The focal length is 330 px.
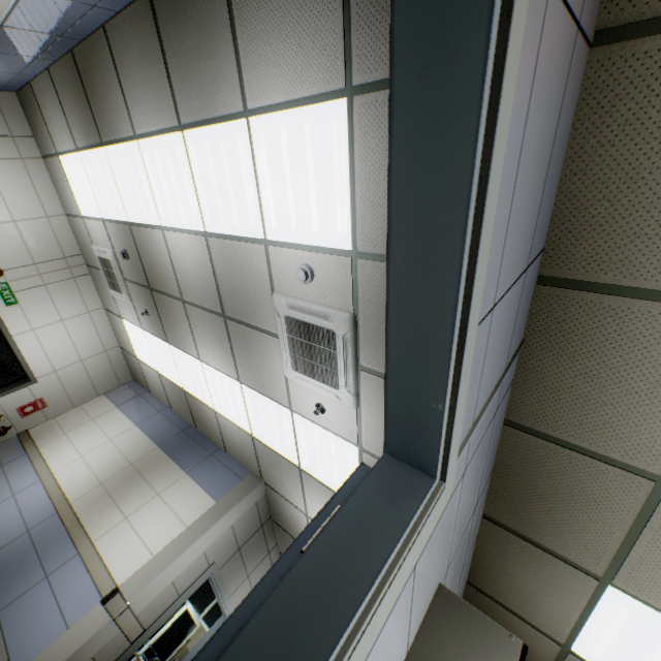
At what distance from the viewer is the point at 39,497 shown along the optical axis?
5.46 m

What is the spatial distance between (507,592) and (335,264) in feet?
10.4

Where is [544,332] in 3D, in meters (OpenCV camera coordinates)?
(1.20, 0.01, 1.86)

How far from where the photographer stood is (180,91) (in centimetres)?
299

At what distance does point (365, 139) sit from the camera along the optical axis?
6.81 ft

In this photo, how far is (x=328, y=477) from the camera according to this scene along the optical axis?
404cm

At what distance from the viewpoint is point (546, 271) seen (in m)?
1.73

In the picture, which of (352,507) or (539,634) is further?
(539,634)

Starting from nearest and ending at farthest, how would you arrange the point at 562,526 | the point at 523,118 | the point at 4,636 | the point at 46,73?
the point at 523,118, the point at 562,526, the point at 4,636, the point at 46,73

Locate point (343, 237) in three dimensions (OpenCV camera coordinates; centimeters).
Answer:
(10, -70, 248)

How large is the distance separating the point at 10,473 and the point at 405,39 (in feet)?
28.0

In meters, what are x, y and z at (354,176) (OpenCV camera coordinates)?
(0.16, -1.04, 2.23)

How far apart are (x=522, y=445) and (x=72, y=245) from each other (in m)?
8.37

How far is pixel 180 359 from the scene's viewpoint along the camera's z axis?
5688 mm

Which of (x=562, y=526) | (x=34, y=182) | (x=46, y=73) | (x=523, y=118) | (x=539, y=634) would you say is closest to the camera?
(x=523, y=118)

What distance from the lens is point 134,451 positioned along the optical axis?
6.22 m

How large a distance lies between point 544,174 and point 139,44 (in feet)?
12.5

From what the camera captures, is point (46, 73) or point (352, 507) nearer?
point (352, 507)

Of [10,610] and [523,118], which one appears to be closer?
[523,118]

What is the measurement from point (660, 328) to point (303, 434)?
3.36m

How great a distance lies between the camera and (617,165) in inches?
55.8

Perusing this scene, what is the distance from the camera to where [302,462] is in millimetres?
4328

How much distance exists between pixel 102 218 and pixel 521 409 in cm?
639
